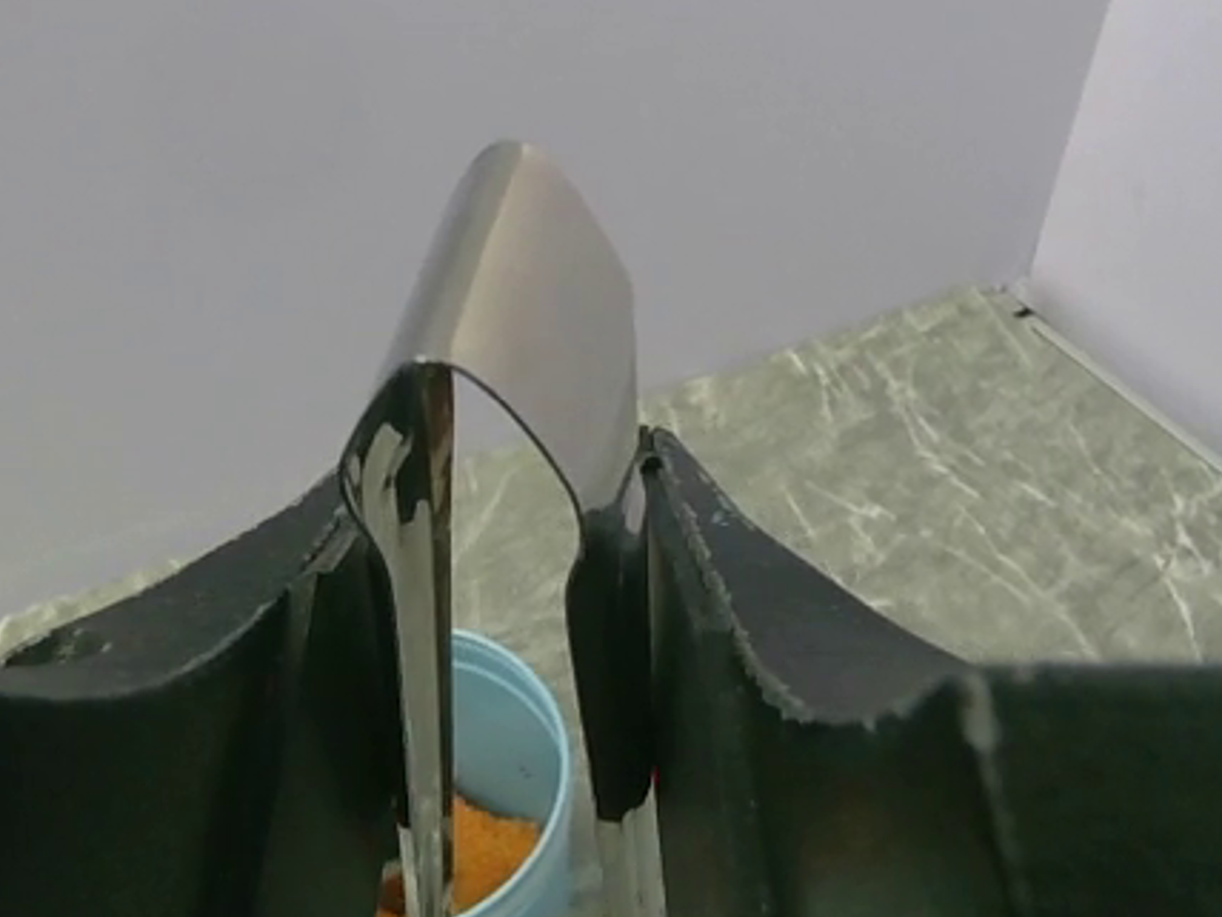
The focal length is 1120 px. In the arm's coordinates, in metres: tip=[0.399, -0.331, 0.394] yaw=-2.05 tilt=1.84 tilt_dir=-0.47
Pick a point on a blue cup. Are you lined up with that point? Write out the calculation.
Blue cup: pixel (512, 758)
Going straight down, the gripper lands: below the image
Offset right in the image ~ -0.013 m
Offset up in the image ~ 0.132 m
Image right, in the arm's axes = (cos(yaw), sin(yaw)) = (cos(-2.05), sin(-2.05)) = (-0.461, -0.887)
Image up, in the arm's axes = (-sin(yaw), cos(yaw)) = (0.887, -0.461)
Move = offset right * image right + offset up * image up = -0.013 * (-0.461, -0.887) + 0.132 * (0.887, -0.461) = (0.123, -0.049) m
Goal = tip + move = (0.399, -0.331) + (0.123, -0.049) = (0.522, -0.380) m
Distance to move = sqrt(0.123**2 + (-0.049)**2) = 0.132 m
Lined up (within 0.02 m)? 0.132 >= 0.02, so no
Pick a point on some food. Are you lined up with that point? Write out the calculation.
Food: pixel (495, 844)
Going straight down, the gripper lands: below the image
Offset right in the image ~ -0.019 m
Offset up in the image ~ 0.113 m
Image right, in the arm's axes = (cos(yaw), sin(yaw)) = (cos(-2.05), sin(-2.05)) = (-0.461, -0.887)
Image up, in the arm's axes = (-sin(yaw), cos(yaw)) = (0.887, -0.461)
Move = offset right * image right + offset up * image up = -0.019 * (-0.461, -0.887) + 0.113 * (0.887, -0.461) = (0.109, -0.035) m
Goal = tip + move = (0.399, -0.331) + (0.109, -0.035) = (0.508, -0.366) m
Distance to move = sqrt(0.109**2 + (-0.035)**2) = 0.114 m
Lined up (within 0.02 m)? 0.114 >= 0.02, so no
